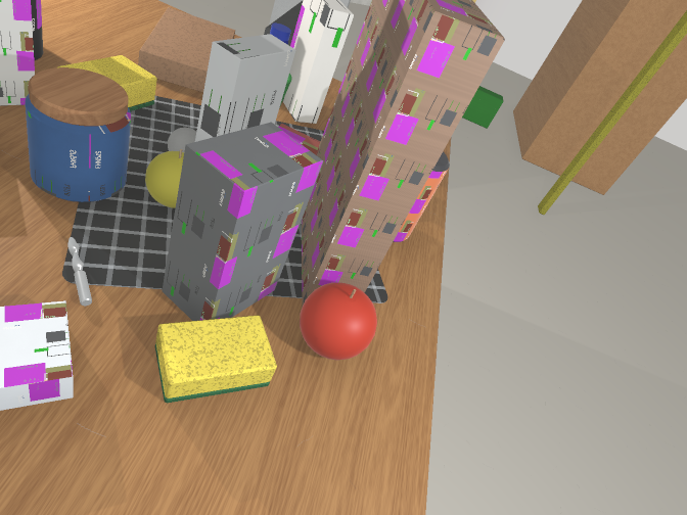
Input: How far off is the jar at [78, 134] from whoever took this picture? Report lengths in millimetres. Roughly is fine. Spell it out.
Output: Four hundred forty-six millimetres.
Input: How far off is the box at [181, 48] from whoever took this picture? Report lengths in millimetres. Roughly is fine. Spell it out.
Output: Seven hundred fifty-four millimetres.
Input: How far off is the sponge at [213, 357] from whoever took this picture? Report lengths in millimetres. Roughly is fine. Spell it out.
Output: Three hundred ninety-three millimetres.
Input: How far off is the spot at pixel [41, 168] from whoever took this picture? Report lengths in millimetres. Roughly is fine. Spell it out.
Output: Four hundred seventy-two millimetres.
